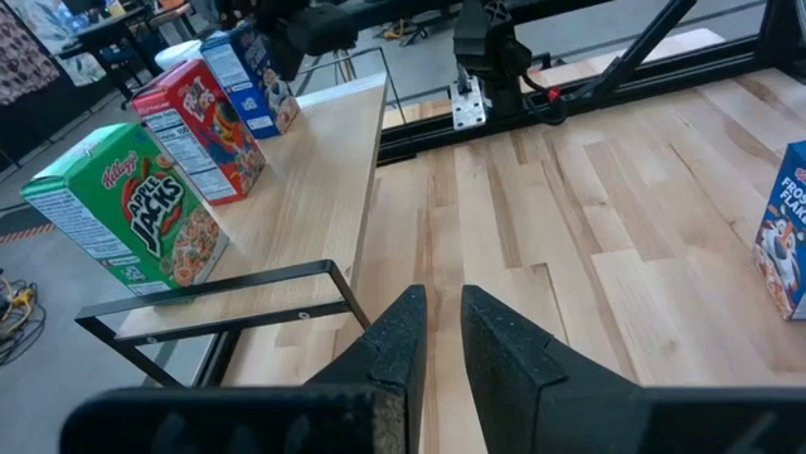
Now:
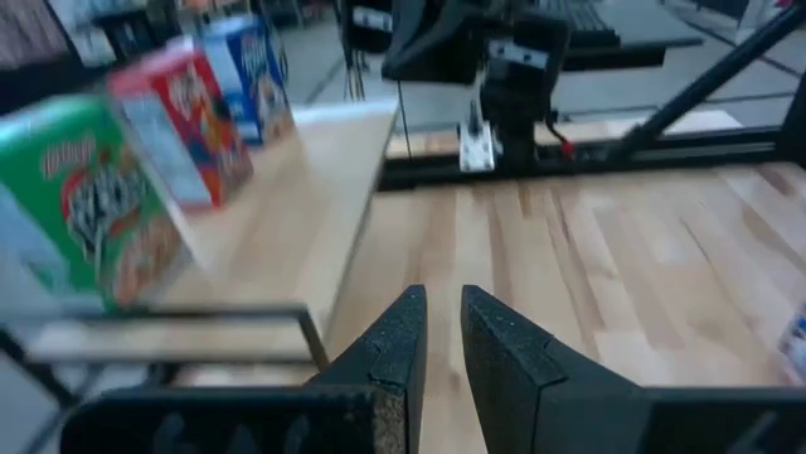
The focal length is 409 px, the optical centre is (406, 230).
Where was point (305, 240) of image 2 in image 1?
[323, 211]
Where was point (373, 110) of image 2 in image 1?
[364, 86]
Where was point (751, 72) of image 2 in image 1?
out of view
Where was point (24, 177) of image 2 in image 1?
[93, 192]
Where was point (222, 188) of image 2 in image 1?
[243, 179]
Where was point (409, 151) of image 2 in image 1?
[405, 120]
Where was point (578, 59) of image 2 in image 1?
[557, 0]
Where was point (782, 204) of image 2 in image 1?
[763, 111]
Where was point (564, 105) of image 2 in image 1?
[555, 48]
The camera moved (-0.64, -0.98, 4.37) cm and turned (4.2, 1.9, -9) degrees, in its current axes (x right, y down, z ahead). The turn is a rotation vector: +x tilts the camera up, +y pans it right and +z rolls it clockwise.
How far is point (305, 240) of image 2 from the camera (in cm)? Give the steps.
Match in image 1: (323, 211)
Lens distortion: small
Corrected for the turn = (323, 211) rotated by (-4.2, -1.9, 9) degrees = (311, 227)
Disparity in y = 227 - 240 = -13 px
Pixels from centre = 227 - 230 = -3 px
Depth = (focal length * move down - pixels from centre * move ahead) / disparity = (409 * (-0.98) - (-3) * 4.37) / (-13) = (-400.82 - (-13.11)) / (-13) = -387.71 / (-13) = 29.8 cm
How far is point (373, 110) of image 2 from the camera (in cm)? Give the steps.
Match in image 1: (364, 86)
Lens distortion: small
Corrected for the turn = (364, 86) rotated by (-4.2, -1.9, 9) degrees = (372, 113)
Disparity in y = 113 - 110 = 3 px, too small to triangulate
Estimated depth ≈ 50.8 cm
